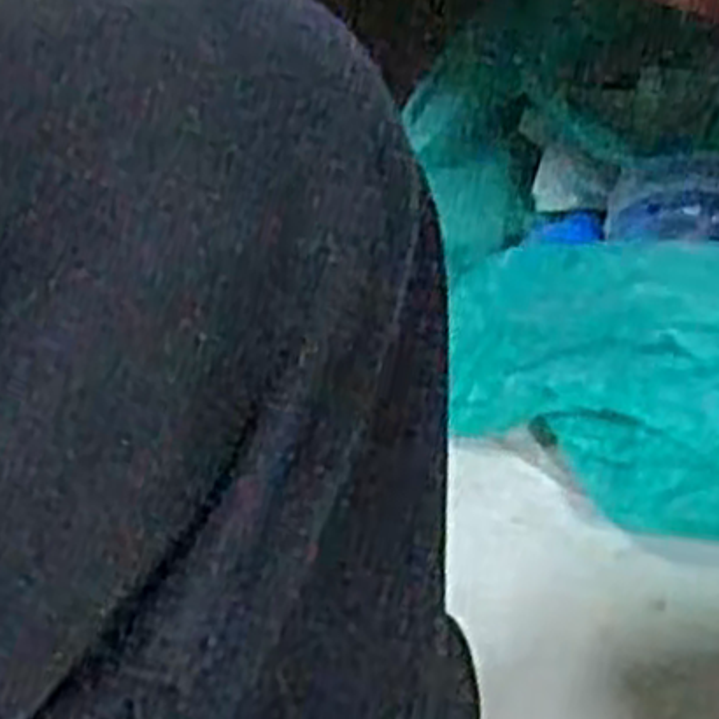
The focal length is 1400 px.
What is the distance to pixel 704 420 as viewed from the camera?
0.679 m

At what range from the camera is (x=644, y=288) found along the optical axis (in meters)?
0.662

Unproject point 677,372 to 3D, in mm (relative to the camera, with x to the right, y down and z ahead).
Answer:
(153, 6, 679)

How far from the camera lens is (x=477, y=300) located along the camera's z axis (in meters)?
0.722

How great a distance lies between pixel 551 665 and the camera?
684mm

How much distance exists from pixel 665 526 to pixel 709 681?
0.254ft

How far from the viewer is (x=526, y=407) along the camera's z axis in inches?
28.85

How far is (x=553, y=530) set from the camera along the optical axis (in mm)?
720

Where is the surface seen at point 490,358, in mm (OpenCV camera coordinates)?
(68, -1, 731)

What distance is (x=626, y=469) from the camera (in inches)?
27.81

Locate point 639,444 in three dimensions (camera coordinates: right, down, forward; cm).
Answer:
(13.8, 4.1, 70.0)

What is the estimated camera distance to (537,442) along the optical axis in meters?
0.740

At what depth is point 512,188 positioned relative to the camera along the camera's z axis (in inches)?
33.70
